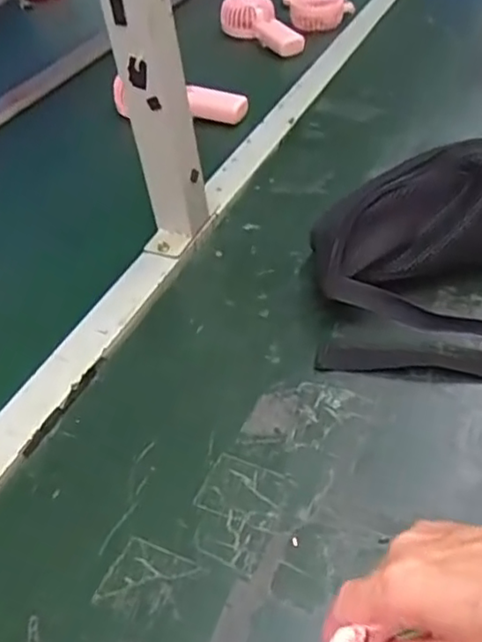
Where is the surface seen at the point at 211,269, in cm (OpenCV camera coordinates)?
(-2.8, -4.8, 61.3)

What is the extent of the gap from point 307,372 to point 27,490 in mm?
225

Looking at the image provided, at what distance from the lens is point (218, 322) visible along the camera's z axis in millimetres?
561

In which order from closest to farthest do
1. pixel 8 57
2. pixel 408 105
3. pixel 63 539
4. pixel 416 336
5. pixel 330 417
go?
1. pixel 63 539
2. pixel 330 417
3. pixel 416 336
4. pixel 408 105
5. pixel 8 57

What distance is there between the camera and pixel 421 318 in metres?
0.504

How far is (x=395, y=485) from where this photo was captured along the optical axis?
1.370 feet

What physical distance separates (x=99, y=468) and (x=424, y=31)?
0.826 metres

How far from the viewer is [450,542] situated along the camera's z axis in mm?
284

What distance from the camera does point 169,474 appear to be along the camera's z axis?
0.449 m

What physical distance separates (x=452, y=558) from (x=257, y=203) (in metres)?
0.477

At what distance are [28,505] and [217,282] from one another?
258mm

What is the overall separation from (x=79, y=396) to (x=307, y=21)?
2.492 feet

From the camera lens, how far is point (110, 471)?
45.6 cm

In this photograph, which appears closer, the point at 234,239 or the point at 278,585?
the point at 278,585

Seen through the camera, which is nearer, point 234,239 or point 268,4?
point 234,239

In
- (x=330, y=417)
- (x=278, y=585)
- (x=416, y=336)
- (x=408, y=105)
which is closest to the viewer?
(x=278, y=585)

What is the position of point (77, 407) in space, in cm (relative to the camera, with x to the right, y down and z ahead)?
(-12.7, 6.8, 50.1)

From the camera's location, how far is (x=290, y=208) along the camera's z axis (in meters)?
0.673

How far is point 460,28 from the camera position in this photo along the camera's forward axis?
3.259 feet

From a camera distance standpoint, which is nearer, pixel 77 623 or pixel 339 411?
pixel 77 623

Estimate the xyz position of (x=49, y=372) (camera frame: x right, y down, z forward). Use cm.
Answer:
(-15.3, 4.2, 51.9)

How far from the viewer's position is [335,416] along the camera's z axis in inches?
18.38

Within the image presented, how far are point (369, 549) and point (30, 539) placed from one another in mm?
224
